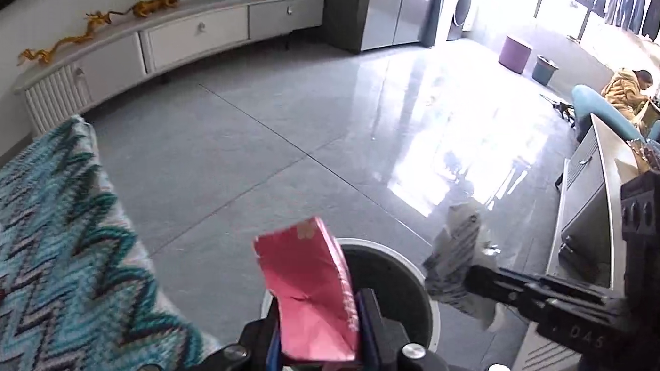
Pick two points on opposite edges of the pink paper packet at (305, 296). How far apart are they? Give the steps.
Actual size ~ 2.8 cm
Edges: (277, 304), (351, 284)
Apparent size = sqrt((351 - 277)**2 + (304 - 284)**2) = 77 px
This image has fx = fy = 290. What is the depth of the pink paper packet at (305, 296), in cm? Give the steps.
Depth = focal length * actual size / apparent size = 290 * 2.8 / 77 = 10.5 cm
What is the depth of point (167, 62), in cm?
111.4
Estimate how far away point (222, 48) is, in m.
1.292
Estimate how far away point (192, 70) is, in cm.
135.7
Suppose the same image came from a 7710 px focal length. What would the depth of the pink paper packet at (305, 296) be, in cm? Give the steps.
Depth = focal length * actual size / apparent size = 7710 * 2.8 / 77 = 280.4 cm
